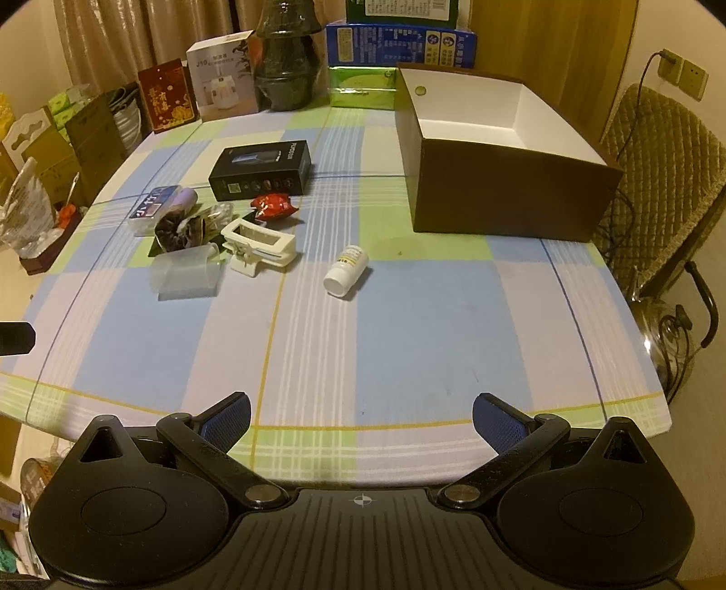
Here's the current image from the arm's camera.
Estimate depth: the big open brown box at pixel 498,153. Roughly is fine.
=> About 29 centimetres.
Pick the farther one: the white clip holder at pixel 258,248 or the black carton at pixel 260,169.
=> The black carton.
So how far is the blue-labelled box at pixel 151,210 from the wrapper at pixel 182,229? Roughly is fine.
=> About 10 centimetres.
Checking: how far is the surface at 525,291 from my camera right now? Roughly is fine.
=> About 32 centimetres.
Could you estimate how far the red packet at pixel 272,205 is from the camera? Roughly is fine.
=> About 37 centimetres.
Figure out whether the white pill bottle at pixel 346,269 or the blue-labelled box at pixel 151,210 is nearer the camera.
=> The white pill bottle.
